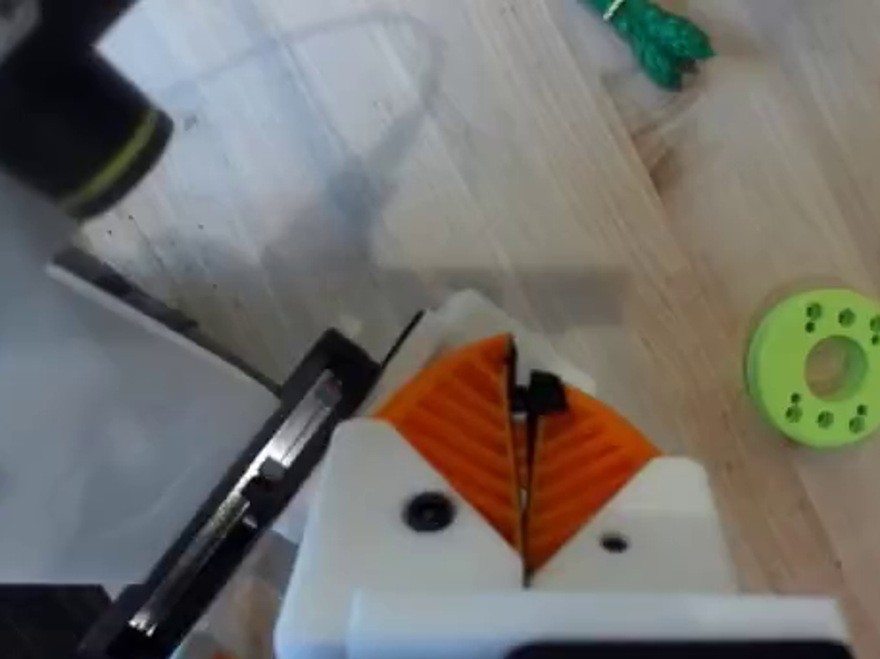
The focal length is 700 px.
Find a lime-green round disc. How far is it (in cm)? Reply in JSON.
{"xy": [831, 419], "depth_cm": 38.9}
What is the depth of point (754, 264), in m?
0.397
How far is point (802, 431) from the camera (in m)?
0.387
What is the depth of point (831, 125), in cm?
39.8
